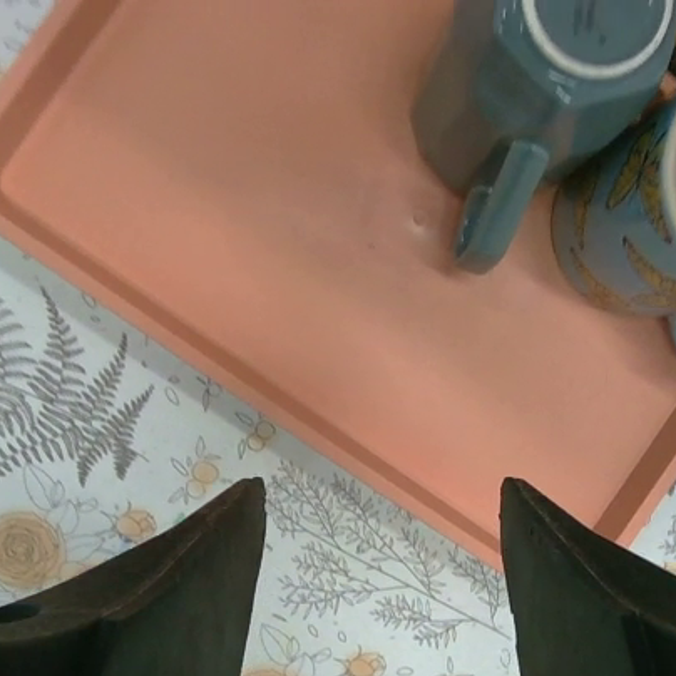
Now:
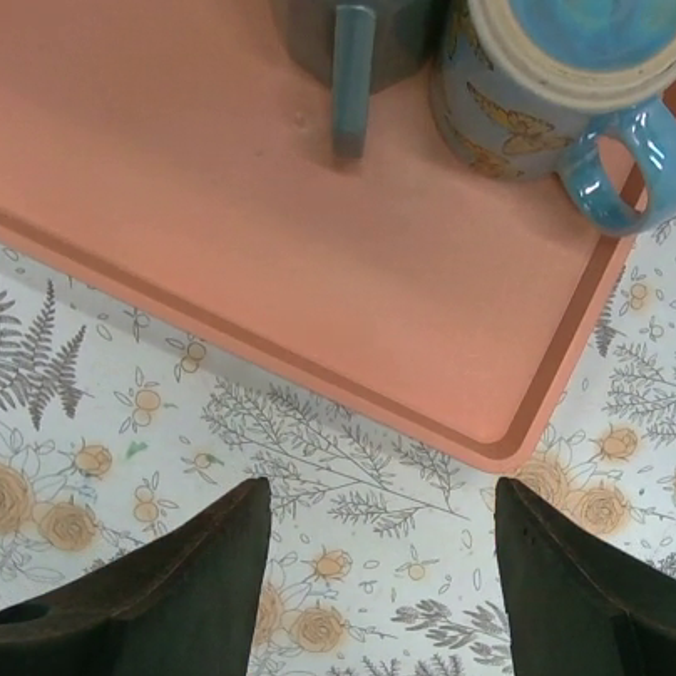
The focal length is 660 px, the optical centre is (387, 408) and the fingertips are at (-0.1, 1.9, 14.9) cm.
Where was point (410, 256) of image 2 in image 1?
[503, 372]
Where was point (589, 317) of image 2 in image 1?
out of view
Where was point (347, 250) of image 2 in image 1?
[440, 355]
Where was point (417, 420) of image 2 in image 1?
[473, 533]
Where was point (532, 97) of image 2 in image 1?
out of view
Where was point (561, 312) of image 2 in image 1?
[643, 449]
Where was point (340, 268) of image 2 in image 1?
[430, 372]
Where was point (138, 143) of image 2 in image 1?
[246, 211]
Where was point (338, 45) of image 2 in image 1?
[503, 175]
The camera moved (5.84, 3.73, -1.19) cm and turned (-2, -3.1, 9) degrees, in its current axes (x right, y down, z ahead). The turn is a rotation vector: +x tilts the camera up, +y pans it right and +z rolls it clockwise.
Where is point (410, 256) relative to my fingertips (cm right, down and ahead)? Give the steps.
Same point in image 1: (503, 372)
Lens distortion: small
With the camera's turn undone = (503, 372) rotated by (2, 3.1, -9) degrees = (531, 328)
Parallax in x = 531 − 410 = 121 px
Pixels from centre = 531 − 387 = 144 px
Depth = (focal length × move right − pixels from centre × move ahead) ÷ parallax = (660 × 5.84 − 144 × (-1.19)) ÷ 121 = (3854.4 − (-171.36)) ÷ 121 = 4025.76 ÷ 121 = 33.3 cm
Right of the camera = (x − centre x) × depth ÷ focal length = (410 − 387) × 33.3 ÷ 660 = 1.2 cm
Down from the camera = (y − centre y) × depth ÷ focal length = (256 − 408) × 33.3 ÷ 660 = -7.7 cm
Offset = (right, down, depth) − fingertips = (1.2, -7.7, 33.3) − (-0.1, 1.9, 14.9) = (1.3, -9.6, 18.4) cm
Would closing now pinch that exact spot? no
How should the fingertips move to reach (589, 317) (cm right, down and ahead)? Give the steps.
Same point in image 1: out of view, so can't triangulate
Depth by eye ≈ 31.8 cm
Right of the camera = (x − centre x) × depth ÷ focal length = (589 − 387) × 31.8 ÷ 660 = 9.7 cm
Down from the camera = (y − centre y) × depth ÷ focal length = (317 − 408) × 31.8 ÷ 660 = -4.4 cm
Offset = (right, down, depth) − fingertips = (9.7, -4.4, 31.8) − (-0.1, 1.9, 14.9) = (9.8, -6.3, 16.9) cm
Would closing now pinch that exact spot? no
